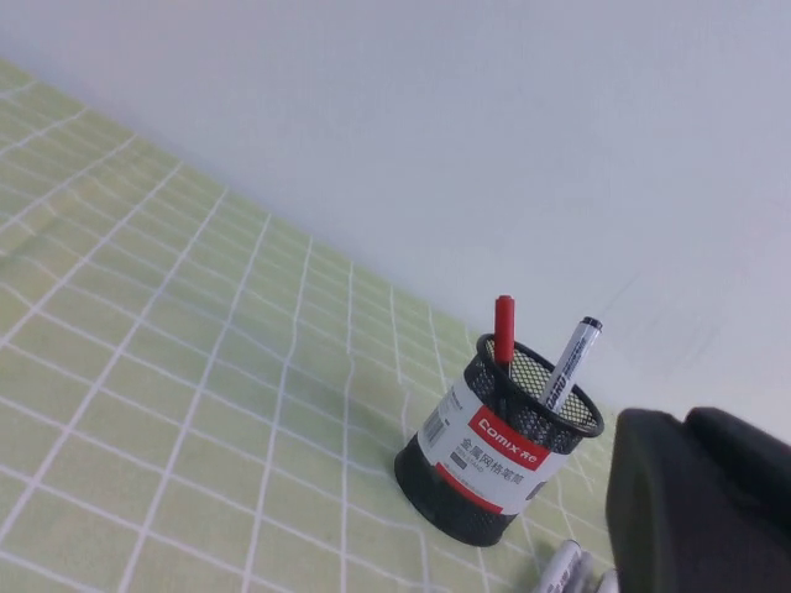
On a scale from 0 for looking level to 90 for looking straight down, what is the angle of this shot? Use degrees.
18
